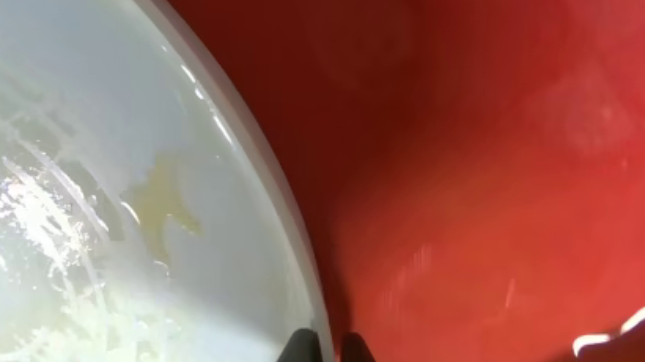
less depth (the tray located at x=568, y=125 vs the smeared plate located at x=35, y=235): The tray
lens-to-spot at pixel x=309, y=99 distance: 82mm
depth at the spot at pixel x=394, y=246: 90mm
